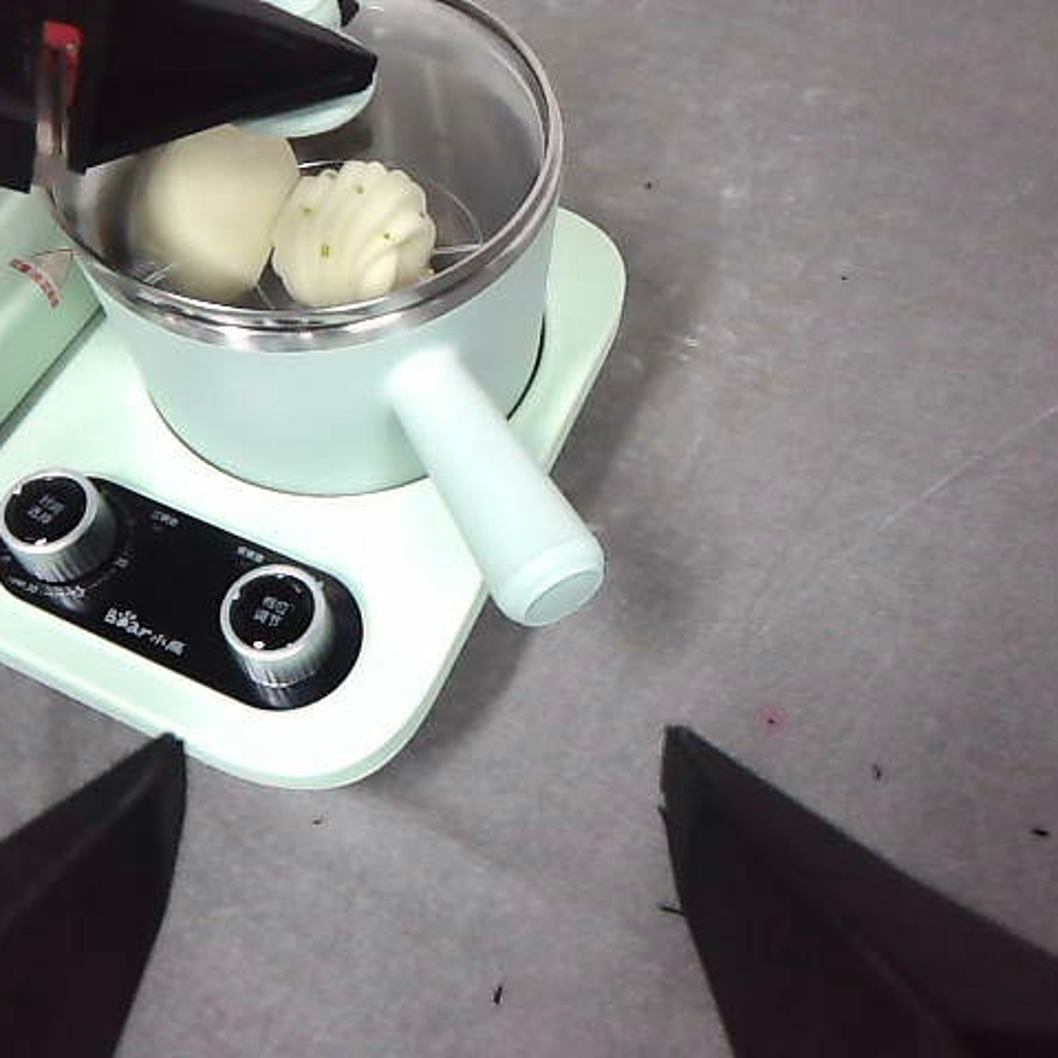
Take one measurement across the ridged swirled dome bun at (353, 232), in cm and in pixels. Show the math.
Real size ~ 5.5 cm
Edges: (272, 260), (429, 208)
Apparent size = sqrt((429 - 272)**2 + (260 - 208)**2) = 165 px
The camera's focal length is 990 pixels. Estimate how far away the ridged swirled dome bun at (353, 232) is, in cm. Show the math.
Distance = focal length * real size / apparent size = 990 * 5.5 / 165 = 33.0 cm
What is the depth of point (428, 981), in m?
0.317
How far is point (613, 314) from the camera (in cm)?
38.2
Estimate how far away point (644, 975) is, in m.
0.315
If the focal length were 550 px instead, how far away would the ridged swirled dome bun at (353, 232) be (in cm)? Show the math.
Distance = focal length * real size / apparent size = 550 * 5.5 / 165 = 18.3 cm
